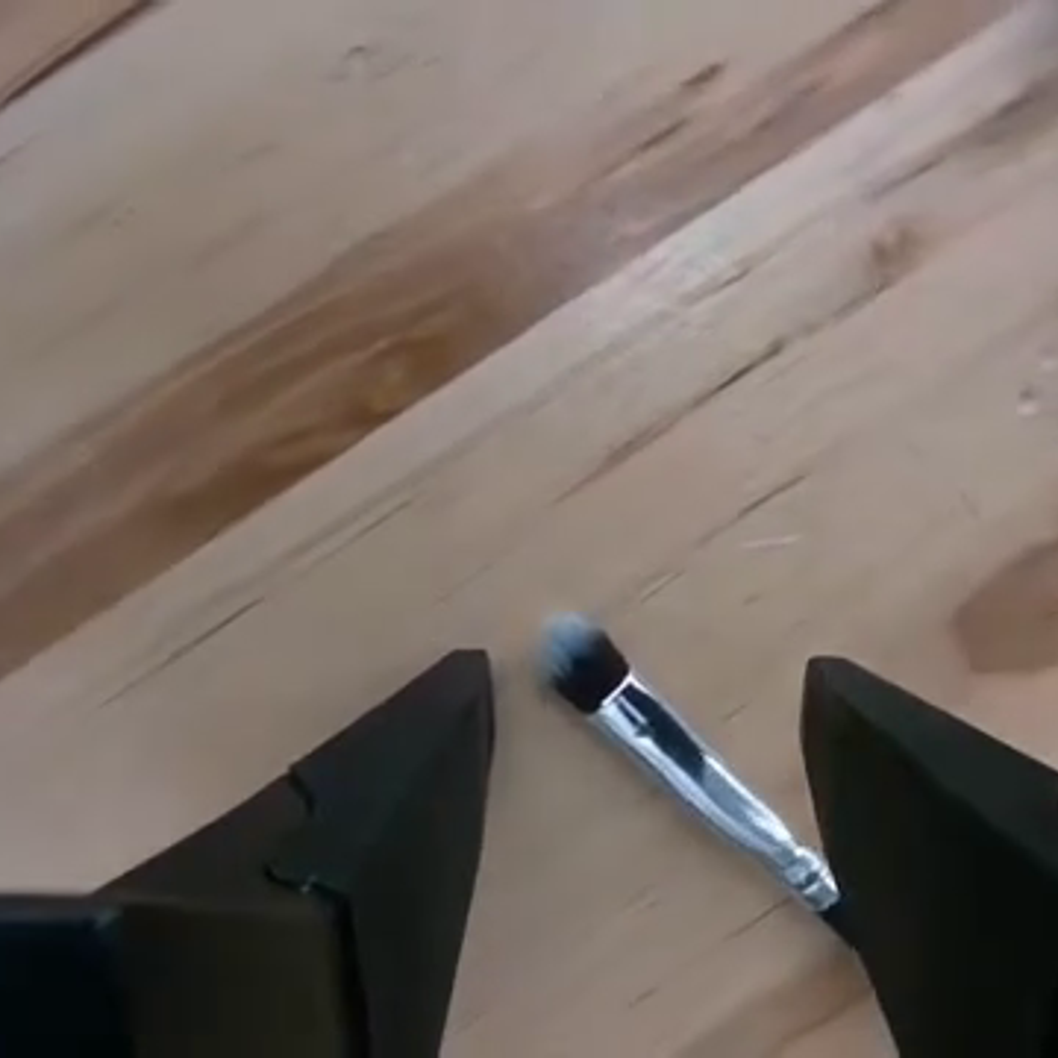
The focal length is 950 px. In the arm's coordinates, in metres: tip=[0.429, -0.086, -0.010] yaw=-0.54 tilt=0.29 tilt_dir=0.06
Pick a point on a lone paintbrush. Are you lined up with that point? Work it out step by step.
Lone paintbrush: pixel (686, 762)
Spot straight below the gripper: (625, 685)
Gap right in the picture ≈ 0.008 m
Gap up in the picture ≈ -0.011 m
Picture right, in the arm's axes = (cos(yaw), sin(yaw)) = (cos(-0.54), sin(-0.54)) = (0.858, -0.514)
Picture up, in the arm's axes = (-sin(yaw), cos(yaw)) = (0.514, 0.858)
Move = gap right × picture right + gap up × picture up = 0.008 × (0.858, -0.514) + (-0.011) × (0.514, 0.858) = (0.001, -0.014) m
Target = tip + move = (0.429, -0.086) + (0.001, -0.014) = (0.430, -0.100) m
Distance to move = √(0.001² + (-0.014)²) = 0.014 m
Lined up (within 0.02 m)? 0.014 < 0.02, so yes
